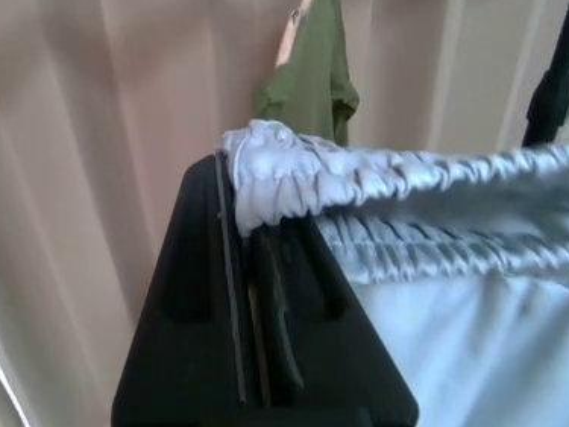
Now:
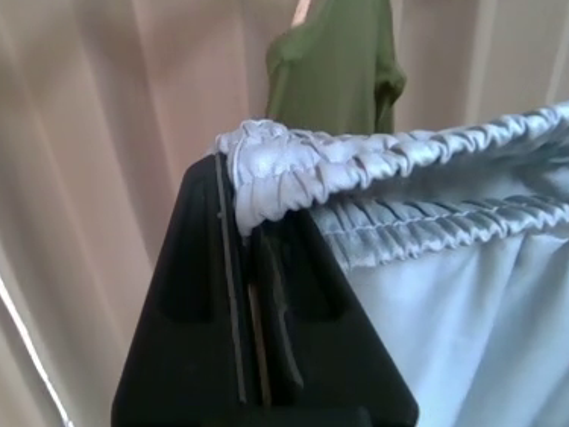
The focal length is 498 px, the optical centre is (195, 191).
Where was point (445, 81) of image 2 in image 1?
[410, 94]
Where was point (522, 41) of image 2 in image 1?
[484, 58]
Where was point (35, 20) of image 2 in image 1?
out of view
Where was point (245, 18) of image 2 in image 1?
[215, 29]
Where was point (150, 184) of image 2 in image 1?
[117, 192]
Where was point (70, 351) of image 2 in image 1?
[32, 358]
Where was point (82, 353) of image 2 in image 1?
[45, 360]
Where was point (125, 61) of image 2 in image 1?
[92, 69]
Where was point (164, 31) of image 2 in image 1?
[133, 39]
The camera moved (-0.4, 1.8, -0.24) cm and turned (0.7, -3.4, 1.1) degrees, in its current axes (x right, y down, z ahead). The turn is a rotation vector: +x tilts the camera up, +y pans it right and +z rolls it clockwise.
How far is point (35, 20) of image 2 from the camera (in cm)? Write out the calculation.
In image 1: out of view, so can't triangulate
Estimated depth ≈ 46.9 cm
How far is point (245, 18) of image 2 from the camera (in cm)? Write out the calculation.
In image 1: (215, 29)
Lens distortion: small
Corrected for the turn = (215, 29) rotated by (-0.7, 3.4, -1.1) degrees = (242, 34)
Parallax in y = 34 - 18 = 16 px
Pixels from centre = 34 - 191 = -157 px
Depth = (focal length × move down - pixels from centre × move ahead) / parallax = (498 × 1.8 - (-157) × (-0.24)) / 16 = (896.4 - 37.68) / 16 = 858.72 / 16 = 53.7 cm
